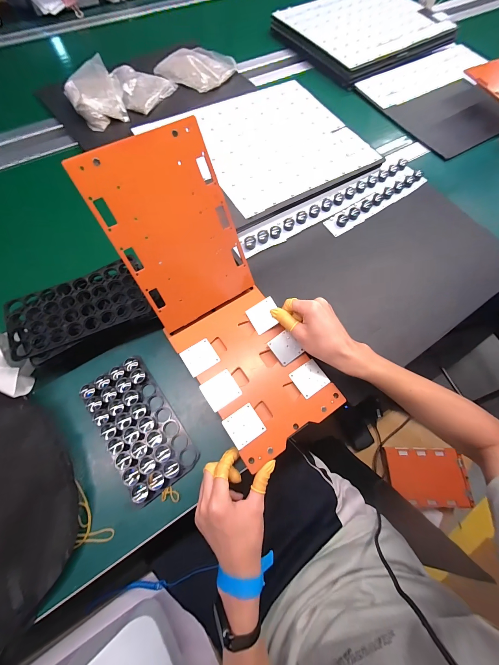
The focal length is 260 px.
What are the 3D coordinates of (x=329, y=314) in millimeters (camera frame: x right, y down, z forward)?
(115, -26, 379)

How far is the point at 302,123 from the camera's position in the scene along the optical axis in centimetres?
64.7

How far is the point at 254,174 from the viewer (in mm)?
583

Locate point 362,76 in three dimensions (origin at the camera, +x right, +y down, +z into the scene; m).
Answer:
(0.309, -0.704, 0.723)

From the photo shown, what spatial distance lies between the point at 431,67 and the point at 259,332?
0.97 metres

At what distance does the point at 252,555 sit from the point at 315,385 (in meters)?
0.23

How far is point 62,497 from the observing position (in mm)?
337

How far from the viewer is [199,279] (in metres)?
0.40

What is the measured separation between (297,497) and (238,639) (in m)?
0.21

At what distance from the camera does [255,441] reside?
1.191 feet

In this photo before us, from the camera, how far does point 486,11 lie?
4.022 feet

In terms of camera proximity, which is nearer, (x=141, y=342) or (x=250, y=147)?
(x=141, y=342)

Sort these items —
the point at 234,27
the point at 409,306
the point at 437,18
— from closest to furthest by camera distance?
the point at 409,306 < the point at 437,18 < the point at 234,27

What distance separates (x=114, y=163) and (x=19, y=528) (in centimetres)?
45.0

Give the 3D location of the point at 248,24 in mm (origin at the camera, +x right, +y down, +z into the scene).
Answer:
(-2, -1197, 1026)

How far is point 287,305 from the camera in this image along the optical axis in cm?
40.0

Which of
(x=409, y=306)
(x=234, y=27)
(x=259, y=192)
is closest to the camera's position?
(x=409, y=306)

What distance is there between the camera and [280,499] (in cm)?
47.6

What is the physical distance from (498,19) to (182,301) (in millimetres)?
2089

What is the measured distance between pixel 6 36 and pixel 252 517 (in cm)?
136.2

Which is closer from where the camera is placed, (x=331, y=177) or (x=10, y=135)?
(x=331, y=177)

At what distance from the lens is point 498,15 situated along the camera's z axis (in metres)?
1.23
